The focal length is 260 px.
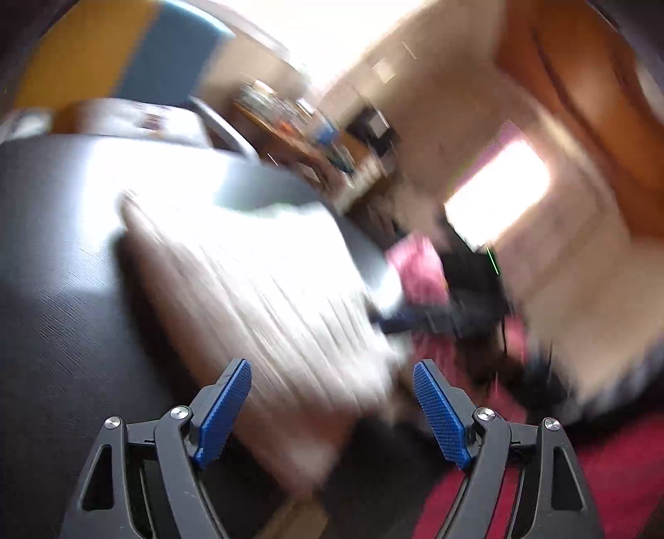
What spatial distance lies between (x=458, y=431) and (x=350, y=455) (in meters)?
0.205

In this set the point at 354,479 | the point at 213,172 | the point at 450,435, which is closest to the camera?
the point at 450,435

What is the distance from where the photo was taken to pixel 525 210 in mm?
2263

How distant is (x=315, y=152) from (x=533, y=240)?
8.861ft

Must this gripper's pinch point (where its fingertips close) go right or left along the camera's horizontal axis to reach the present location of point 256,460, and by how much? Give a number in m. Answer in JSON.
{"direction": "left", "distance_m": 0.060}

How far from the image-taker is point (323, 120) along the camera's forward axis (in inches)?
58.87

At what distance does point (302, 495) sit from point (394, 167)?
10.330 feet

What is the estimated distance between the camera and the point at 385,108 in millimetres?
2181

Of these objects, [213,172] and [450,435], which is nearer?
[450,435]

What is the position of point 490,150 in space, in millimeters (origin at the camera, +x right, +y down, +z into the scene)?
(1872, -1634, 2229)

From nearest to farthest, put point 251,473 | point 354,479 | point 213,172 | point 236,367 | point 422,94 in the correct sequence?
point 236,367 < point 251,473 < point 354,479 < point 213,172 < point 422,94

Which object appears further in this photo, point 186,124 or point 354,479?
point 186,124

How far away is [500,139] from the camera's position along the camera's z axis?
2127 millimetres

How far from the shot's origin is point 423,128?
2.488m

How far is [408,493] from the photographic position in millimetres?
227

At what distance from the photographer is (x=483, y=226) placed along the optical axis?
2556mm

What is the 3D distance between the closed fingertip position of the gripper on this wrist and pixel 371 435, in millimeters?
203

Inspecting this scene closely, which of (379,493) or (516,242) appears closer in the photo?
(379,493)

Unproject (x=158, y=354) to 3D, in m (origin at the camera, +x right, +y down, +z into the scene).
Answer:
(-0.138, 0.052, 0.165)

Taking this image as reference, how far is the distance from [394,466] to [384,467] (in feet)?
0.059

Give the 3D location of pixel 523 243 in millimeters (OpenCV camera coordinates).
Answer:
(2293, -552, 2380)

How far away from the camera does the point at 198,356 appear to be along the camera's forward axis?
0.170m

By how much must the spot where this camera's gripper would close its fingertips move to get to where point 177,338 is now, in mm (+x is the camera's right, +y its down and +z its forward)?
(-123, 5, 45)

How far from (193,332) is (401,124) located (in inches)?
129.39

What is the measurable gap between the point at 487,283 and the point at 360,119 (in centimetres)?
250.9

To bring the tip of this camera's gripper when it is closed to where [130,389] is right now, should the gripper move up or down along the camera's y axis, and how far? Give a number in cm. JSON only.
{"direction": "down", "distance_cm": 3.7}

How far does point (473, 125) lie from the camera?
221.8 cm
